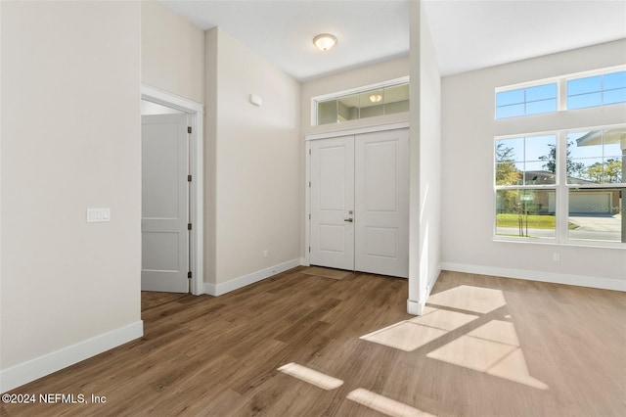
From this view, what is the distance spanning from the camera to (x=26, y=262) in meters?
1.90

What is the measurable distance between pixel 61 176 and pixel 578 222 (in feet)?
20.4

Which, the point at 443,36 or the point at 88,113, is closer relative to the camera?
the point at 88,113

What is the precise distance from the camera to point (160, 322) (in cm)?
284

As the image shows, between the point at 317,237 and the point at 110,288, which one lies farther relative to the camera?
the point at 317,237

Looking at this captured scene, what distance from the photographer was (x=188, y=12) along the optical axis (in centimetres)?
334

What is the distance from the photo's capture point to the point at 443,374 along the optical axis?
200 centimetres

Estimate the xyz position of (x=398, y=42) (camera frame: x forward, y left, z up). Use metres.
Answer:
(3.96, -1.22, 2.37)

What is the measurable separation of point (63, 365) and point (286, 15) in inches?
160

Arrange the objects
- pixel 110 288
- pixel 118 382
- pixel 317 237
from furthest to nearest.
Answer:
pixel 317 237, pixel 110 288, pixel 118 382

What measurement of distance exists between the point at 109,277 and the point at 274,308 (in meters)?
1.65

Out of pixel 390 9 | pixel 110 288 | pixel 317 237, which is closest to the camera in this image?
pixel 110 288

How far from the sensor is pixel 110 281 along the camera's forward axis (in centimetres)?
235

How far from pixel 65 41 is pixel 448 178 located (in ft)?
17.1

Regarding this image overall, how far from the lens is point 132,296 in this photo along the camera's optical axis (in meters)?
2.51

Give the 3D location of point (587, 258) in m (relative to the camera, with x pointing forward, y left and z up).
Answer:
(4.04, -4.00, -0.74)

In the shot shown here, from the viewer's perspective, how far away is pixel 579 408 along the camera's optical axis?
1655 mm

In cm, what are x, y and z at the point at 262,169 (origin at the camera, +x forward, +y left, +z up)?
(441, 80, 62)

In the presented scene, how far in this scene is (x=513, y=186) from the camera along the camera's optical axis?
14.9ft

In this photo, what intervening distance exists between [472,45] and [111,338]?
18.0 ft

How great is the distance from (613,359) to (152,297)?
467 cm

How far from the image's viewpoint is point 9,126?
1.82 metres

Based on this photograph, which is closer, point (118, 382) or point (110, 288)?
point (118, 382)
